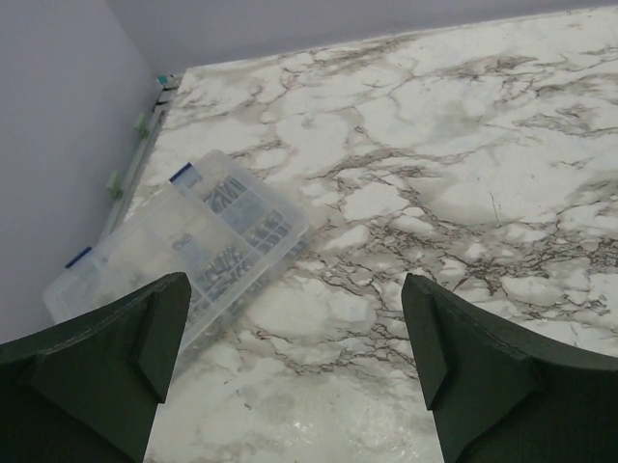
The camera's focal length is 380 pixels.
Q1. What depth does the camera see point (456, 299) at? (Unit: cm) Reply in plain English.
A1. The depth is 11cm.

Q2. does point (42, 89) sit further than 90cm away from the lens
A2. No

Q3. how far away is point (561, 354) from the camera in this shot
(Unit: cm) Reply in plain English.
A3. Depth: 7cm.

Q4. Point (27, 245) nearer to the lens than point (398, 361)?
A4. No

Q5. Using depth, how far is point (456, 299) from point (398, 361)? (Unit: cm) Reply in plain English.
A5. Looks like 17cm.

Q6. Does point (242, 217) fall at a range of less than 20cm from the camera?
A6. No

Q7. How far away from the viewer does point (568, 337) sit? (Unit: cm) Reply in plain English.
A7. It's roughly 26cm from the lens.

